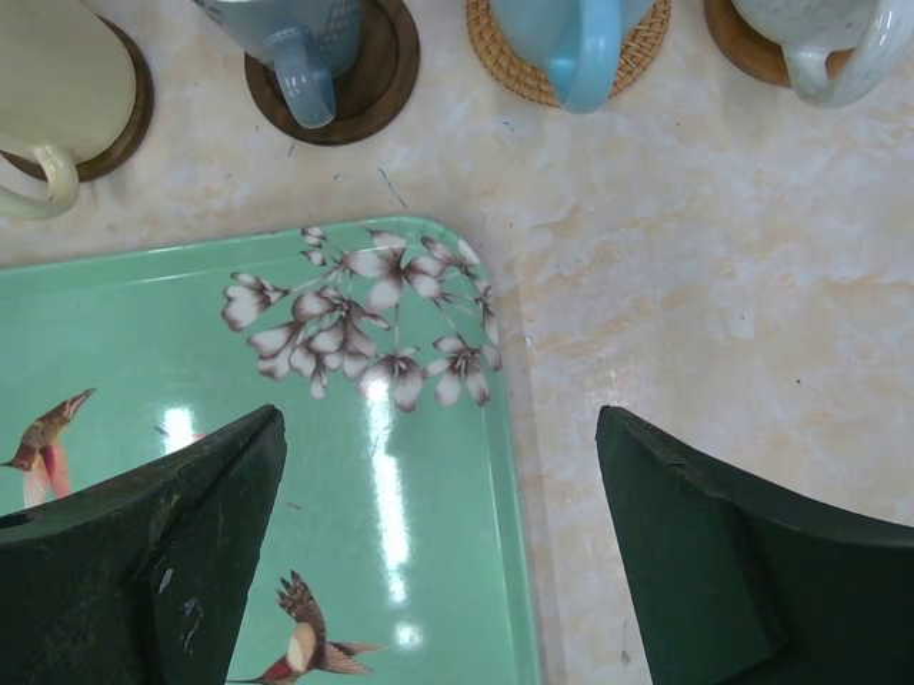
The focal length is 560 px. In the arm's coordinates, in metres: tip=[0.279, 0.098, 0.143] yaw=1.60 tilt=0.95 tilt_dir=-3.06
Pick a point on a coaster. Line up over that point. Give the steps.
Coaster: pixel (374, 79)
Where the gripper would land: (466, 408)
Offset right in the image ≈ -0.045 m
Offset up in the image ≈ 0.163 m
Image right, in the arm's axes = (cos(yaw), sin(yaw)) = (cos(1.60), sin(1.60)) = (-0.029, 1.000)
Image up, in the arm's axes = (-sin(yaw), cos(yaw)) = (-1.000, -0.029)
Move = offset right × image right + offset up × image up = -0.045 × (-0.029, 1.000) + 0.163 × (-1.000, -0.029) = (-0.162, -0.050) m
New position = tip + move = (0.279, 0.098) + (-0.162, -0.050) = (0.117, 0.048) m
Length of the move = √((-0.162)² + (-0.050)²) = 0.170 m
Already lined up (within 0.02 m)? 0.170 ≥ 0.02, so no
